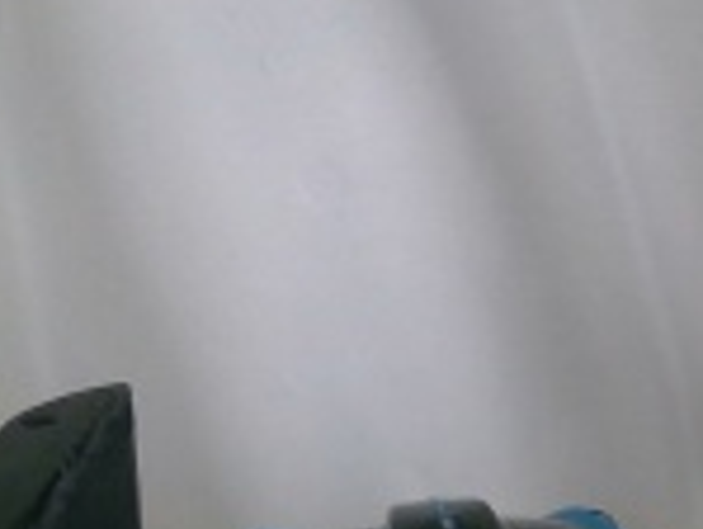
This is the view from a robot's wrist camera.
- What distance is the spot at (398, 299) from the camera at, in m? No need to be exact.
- Depth: 0.25 metres.
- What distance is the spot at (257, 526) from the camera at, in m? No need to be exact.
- Depth: 0.23 metres.
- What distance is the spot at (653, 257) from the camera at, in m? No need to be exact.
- Depth: 0.26 metres.
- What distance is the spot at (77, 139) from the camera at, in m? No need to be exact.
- Depth: 0.25 metres.
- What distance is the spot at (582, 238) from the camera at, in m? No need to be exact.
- Depth: 0.26 metres.
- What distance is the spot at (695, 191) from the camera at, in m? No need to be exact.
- Depth: 0.27 metres.
